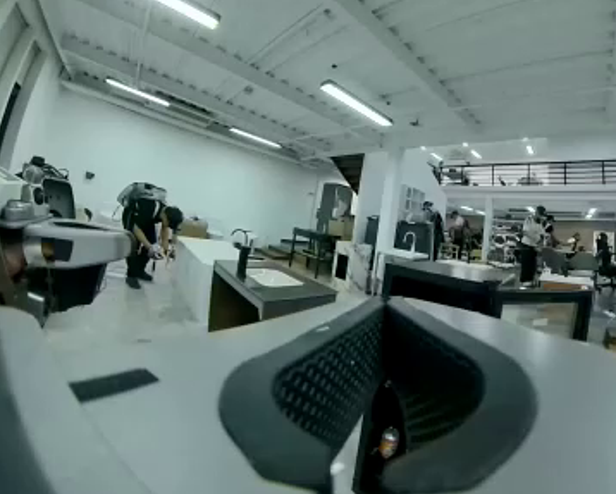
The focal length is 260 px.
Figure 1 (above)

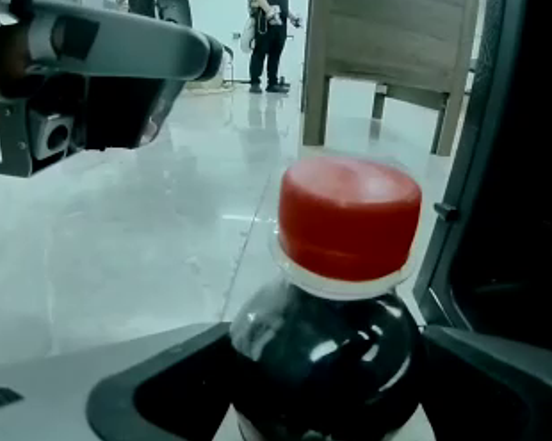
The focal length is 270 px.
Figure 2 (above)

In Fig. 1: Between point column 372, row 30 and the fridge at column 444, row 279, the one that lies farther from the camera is point column 372, row 30.
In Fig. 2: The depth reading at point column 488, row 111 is 0.4 feet.
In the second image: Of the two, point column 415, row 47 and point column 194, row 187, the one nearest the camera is point column 194, row 187.
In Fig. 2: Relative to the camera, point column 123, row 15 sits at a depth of 0.3 feet.
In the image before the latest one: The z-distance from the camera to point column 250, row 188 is 19.6 feet.
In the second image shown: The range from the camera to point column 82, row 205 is 1.3 feet.
